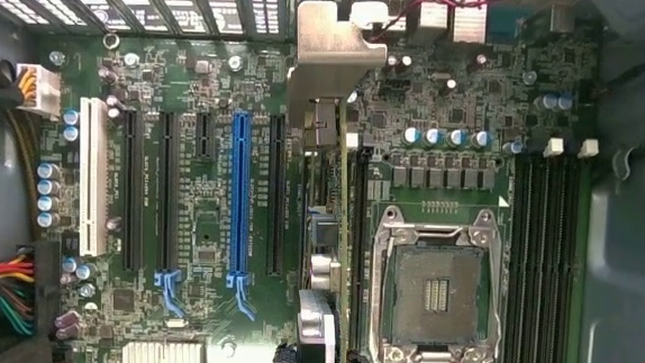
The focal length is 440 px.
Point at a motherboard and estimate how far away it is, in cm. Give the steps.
Position in the image: (179, 199)
Endpoints: (57, 239), (579, 232)
Size in the image = sqrt((579 - 57)**2 + (239 - 232)**2) = 522 px
Real size ~ 30.3 cm
Depth = focal length * real size / size in the image = 440 * 30.3 / 522 = 25.5 cm
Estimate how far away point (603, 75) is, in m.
0.251
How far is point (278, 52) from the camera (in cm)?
25.1
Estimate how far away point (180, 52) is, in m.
0.250
